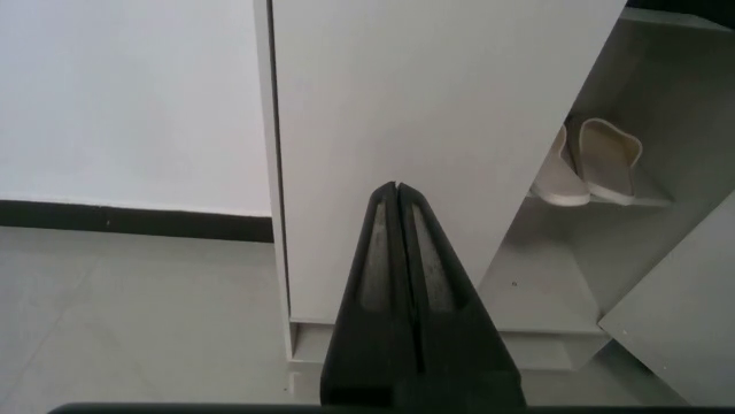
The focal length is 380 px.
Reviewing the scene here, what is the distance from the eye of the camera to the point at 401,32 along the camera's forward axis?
0.870 ft

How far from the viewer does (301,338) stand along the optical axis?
0.650 metres

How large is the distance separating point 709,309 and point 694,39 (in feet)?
1.114

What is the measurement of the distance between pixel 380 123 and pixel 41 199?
2.530ft

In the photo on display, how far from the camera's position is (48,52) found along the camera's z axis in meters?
0.552

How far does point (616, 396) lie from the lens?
2.197 feet

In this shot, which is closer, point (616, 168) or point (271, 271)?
point (616, 168)

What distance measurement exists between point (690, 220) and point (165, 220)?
864mm

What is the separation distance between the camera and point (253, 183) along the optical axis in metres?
0.716

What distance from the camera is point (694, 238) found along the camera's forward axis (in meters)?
0.440

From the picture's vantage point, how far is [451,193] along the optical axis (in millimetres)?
372

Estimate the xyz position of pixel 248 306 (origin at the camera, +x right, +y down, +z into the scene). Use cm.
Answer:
(-22.0, 18.0, 71.0)

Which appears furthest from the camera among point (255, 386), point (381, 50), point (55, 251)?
point (55, 251)

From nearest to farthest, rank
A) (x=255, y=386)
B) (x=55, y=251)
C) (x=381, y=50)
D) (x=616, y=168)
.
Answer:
1. (x=381, y=50)
2. (x=616, y=168)
3. (x=255, y=386)
4. (x=55, y=251)

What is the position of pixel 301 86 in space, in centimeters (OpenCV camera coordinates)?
(-4.9, -9.4, 28.8)

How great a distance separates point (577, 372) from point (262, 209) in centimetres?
66.9

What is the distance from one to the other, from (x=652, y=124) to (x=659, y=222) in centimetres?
14.1

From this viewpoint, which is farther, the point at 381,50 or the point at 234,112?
the point at 234,112

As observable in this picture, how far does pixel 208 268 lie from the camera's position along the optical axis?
75.7 centimetres

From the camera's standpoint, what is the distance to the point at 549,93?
30.2 centimetres

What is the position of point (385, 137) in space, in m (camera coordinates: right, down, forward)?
(0.017, -0.062, 0.323)

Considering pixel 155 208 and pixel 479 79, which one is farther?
pixel 155 208

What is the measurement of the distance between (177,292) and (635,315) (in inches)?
29.88
